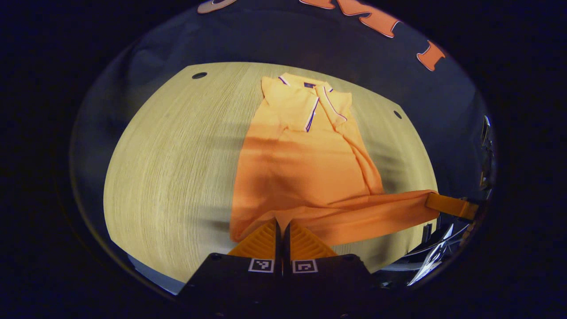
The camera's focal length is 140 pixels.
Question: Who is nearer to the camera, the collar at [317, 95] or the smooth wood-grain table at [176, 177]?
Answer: the smooth wood-grain table

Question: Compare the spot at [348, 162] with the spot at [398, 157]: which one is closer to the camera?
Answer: the spot at [348, 162]

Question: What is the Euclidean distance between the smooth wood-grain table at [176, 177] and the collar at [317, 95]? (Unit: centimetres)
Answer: approximately 41.4 cm

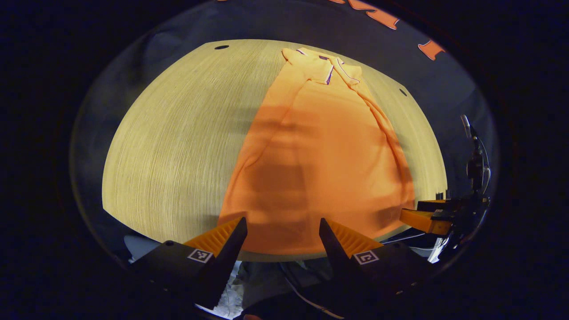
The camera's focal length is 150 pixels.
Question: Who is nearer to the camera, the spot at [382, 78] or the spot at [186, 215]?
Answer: the spot at [186, 215]

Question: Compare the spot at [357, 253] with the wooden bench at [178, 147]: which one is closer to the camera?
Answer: the spot at [357, 253]

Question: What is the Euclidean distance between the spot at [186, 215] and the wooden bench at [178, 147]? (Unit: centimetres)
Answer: approximately 11.5 cm

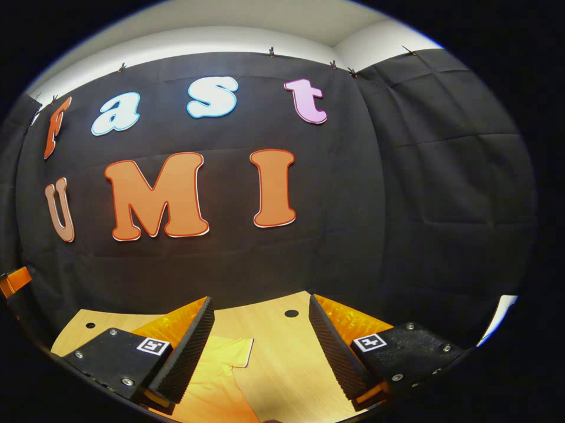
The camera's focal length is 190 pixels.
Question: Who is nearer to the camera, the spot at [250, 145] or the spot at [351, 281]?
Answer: the spot at [250, 145]

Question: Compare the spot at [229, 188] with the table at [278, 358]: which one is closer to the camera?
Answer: the table at [278, 358]

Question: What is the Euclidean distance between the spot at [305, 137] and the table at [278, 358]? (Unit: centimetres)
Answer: approximately 83.3 cm

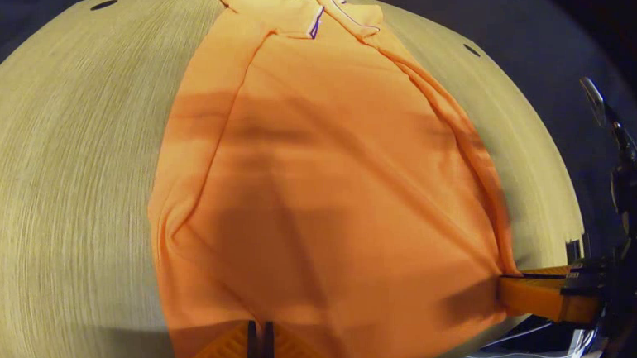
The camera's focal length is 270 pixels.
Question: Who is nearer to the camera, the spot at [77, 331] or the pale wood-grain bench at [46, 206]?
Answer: the spot at [77, 331]

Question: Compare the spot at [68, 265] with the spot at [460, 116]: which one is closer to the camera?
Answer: the spot at [68, 265]

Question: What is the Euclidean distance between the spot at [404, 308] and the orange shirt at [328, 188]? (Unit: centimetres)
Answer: approximately 10.7 cm

